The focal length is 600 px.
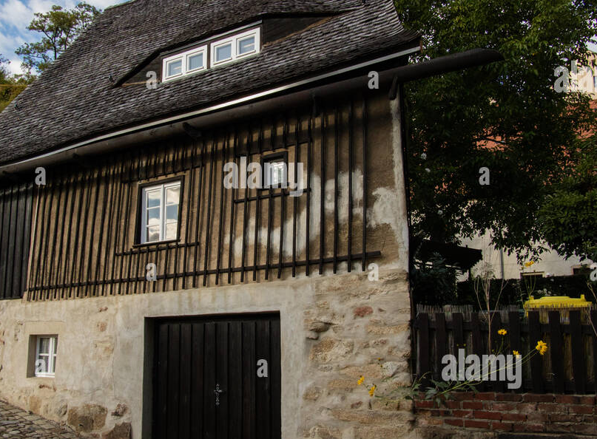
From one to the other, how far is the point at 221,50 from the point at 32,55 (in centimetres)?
2270

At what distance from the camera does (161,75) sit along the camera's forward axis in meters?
10.0

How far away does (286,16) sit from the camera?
29.8 ft

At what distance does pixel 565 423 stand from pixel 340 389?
2176 mm

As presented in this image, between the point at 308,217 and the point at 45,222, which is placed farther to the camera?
the point at 45,222

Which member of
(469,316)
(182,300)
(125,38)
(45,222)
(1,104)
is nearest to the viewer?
(469,316)

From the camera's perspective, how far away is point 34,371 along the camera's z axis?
939cm

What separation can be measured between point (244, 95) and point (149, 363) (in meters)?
3.80

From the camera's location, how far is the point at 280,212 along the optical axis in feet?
24.2

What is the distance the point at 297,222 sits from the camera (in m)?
7.21

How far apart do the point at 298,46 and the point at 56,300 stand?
17.5 feet

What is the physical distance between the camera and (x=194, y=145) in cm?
838

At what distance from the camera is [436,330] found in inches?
244

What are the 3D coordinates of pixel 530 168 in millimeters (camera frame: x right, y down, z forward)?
(5179, -1156, 13747)

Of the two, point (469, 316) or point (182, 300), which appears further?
point (182, 300)

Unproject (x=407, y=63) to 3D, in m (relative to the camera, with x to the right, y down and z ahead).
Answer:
(1.22, -1.75, 6.81)

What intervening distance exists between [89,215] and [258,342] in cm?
372

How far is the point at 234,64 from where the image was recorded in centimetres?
907

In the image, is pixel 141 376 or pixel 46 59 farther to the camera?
pixel 46 59

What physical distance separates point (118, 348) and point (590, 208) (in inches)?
241

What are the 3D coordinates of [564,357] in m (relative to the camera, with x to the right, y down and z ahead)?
(2.44, 1.27, 5.72)

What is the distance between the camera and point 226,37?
31.1 ft

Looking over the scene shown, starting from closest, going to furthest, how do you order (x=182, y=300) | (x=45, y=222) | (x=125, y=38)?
(x=182, y=300) < (x=45, y=222) < (x=125, y=38)
